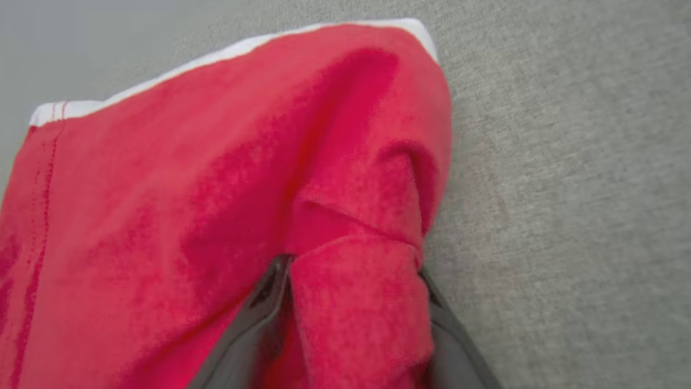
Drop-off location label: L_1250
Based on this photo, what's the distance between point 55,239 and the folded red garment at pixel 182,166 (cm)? 6.3
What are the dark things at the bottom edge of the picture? The gripper's two fingers
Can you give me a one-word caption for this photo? Fabric
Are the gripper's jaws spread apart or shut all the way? Partly open, around some cloth
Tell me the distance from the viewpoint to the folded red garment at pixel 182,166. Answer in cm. 9.2
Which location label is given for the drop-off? The drop-off location label is L_1250.
